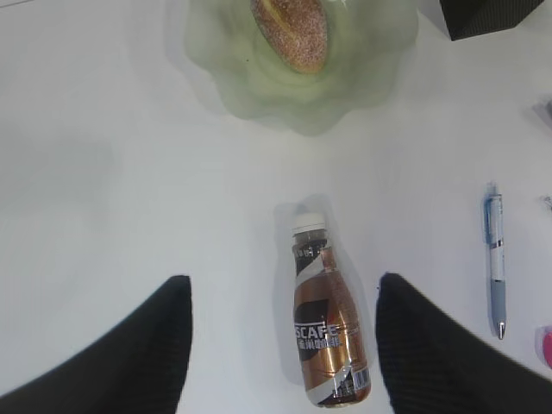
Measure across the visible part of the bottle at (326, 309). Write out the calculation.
True size ~ 5.5 cm
Opposite edges: (294, 315), (354, 304)
Size in the image = sqrt((354 - 294)**2 + (315 - 304)**2) = 61 px
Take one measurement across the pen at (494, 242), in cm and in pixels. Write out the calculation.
True size ~ 14.7 cm
Opposite edges: (493, 185), (498, 337)
Size in the image = sqrt((498 - 493)**2 + (337 - 185)**2) = 152 px
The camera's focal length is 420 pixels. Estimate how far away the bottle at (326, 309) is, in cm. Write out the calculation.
Distance from the camera = focal length * true size / size in the image = 420 * 5.5 / 61 = 37.9 cm
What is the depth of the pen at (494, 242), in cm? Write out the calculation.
Distance from the camera = focal length * true size / size in the image = 420 * 14.7 / 152 = 40.6 cm
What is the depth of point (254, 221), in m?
0.427
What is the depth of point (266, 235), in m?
0.425
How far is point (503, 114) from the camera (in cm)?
44.4
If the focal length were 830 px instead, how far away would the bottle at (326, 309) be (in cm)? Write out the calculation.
Distance from the camera = focal length * true size / size in the image = 830 * 5.5 / 61 = 74.8 cm
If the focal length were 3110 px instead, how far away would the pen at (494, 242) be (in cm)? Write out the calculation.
Distance from the camera = focal length * true size / size in the image = 3110 * 14.7 / 152 = 300.8 cm
